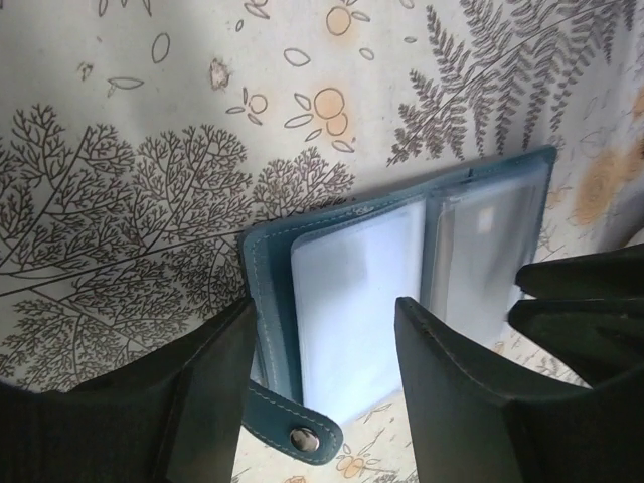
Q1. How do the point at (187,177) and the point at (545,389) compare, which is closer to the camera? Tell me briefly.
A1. It looks like the point at (545,389) is nearer.

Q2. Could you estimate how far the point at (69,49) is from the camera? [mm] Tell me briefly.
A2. Close to 100 mm.

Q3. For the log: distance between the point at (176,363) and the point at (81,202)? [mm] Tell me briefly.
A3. It comes to 55 mm.

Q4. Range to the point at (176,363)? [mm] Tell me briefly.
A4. Looks like 86 mm.

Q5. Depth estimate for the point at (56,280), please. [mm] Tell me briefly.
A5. I'd estimate 117 mm.

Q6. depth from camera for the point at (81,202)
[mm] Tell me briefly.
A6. Around 113 mm.

